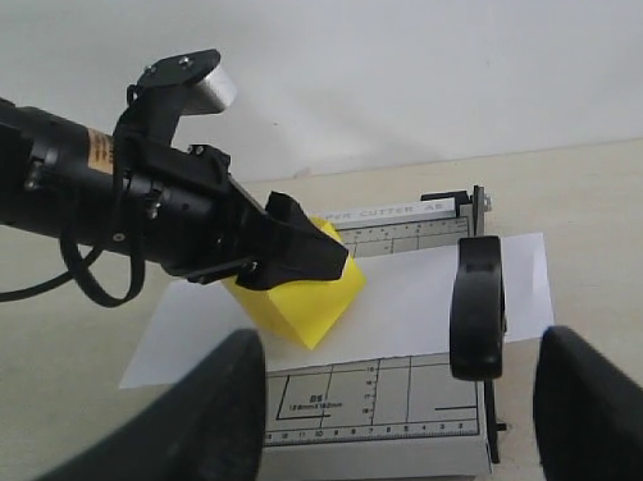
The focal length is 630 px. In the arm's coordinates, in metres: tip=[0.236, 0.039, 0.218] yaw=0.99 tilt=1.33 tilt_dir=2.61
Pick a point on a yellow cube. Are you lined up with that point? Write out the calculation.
Yellow cube: at (297, 310)
Spot straight below the gripper: below the image
Gap right in the image ≈ -0.095 m
Gap up in the image ≈ 0.205 m
Image right, in the arm's axes = (cos(yaw), sin(yaw)) = (cos(0.99), sin(0.99)) = (0.549, 0.836)
Image up, in the arm's axes = (-sin(yaw), cos(yaw)) = (-0.836, 0.549)
Move = gap right × image right + gap up × image up = -0.095 × (0.549, 0.836) + 0.205 × (-0.836, 0.549) = (-0.224, 0.033) m
New position = tip + move = (0.236, 0.039) + (-0.224, 0.033) = (0.012, 0.072) m
Distance to move = √((-0.224)² + 0.033²) = 0.226 m
Lined up (within 0.02 m)? 0.226 ≥ 0.02, so no
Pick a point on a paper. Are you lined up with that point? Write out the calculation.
Paper: at (400, 314)
Spot straight below the gripper: below the image
Gap right in the image ≈ -0.037 m
Gap up in the image ≈ 0.228 m
Image right, in the arm's axes = (cos(yaw), sin(yaw)) = (cos(0.99), sin(0.99)) = (0.549, 0.836)
Image up, in the arm's axes = (-sin(yaw), cos(yaw)) = (-0.836, 0.549)
Move = gap right × image right + gap up × image up = -0.037 × (0.549, 0.836) + 0.228 × (-0.836, 0.549) = (-0.211, 0.094) m
New position = tip + move = (0.236, 0.039) + (-0.211, 0.094) = (0.025, 0.133) m
Distance to move = √((-0.211)² + 0.094²) = 0.231 m
Lined up (within 0.02 m)? 0.231 ≥ 0.02, so no
